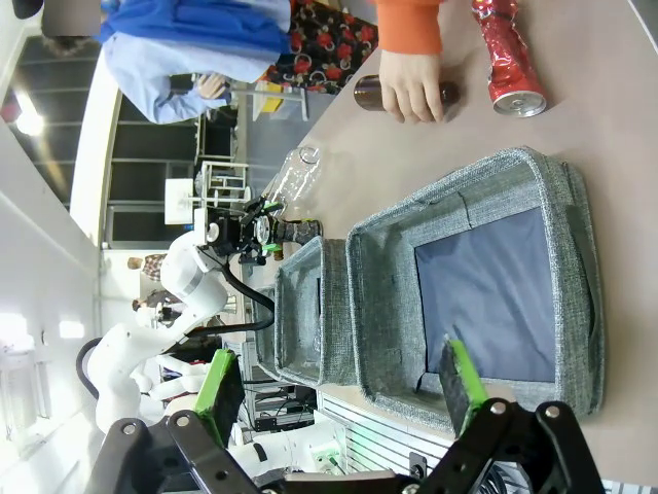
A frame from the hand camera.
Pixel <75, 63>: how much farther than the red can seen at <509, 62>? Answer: 464.7 cm
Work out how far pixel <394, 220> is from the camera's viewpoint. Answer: 42.6 cm
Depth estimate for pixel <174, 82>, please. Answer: 115.3 cm
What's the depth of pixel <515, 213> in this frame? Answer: 32.3 cm
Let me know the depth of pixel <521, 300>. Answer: 32.0 cm
